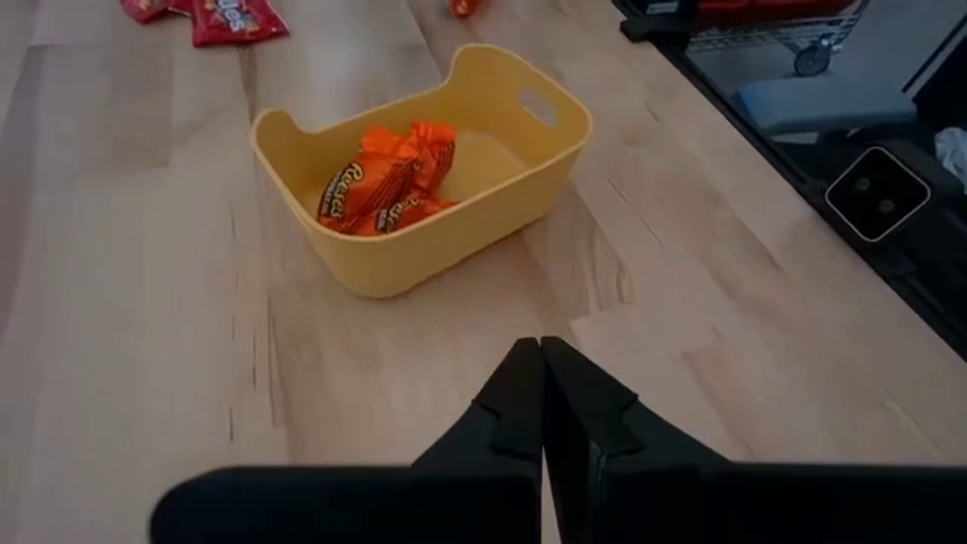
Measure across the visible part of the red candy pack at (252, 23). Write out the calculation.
Physical size ≈ 6.4 cm
Opposite edges: (194, 23), (284, 23)
Apparent size = 284 − 194 = 90 px
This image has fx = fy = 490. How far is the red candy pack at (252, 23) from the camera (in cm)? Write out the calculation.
Depth = focal length × physical size ÷ apparent size = 490 × 6.4 ÷ 90 = 34.8 cm
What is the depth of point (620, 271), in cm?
27.1
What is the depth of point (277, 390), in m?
0.212
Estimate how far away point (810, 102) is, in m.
0.625
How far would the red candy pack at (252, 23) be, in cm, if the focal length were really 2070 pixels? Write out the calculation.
Depth = focal length × physical size ÷ apparent size = 2070 × 6.4 ÷ 90 = 147.2 cm
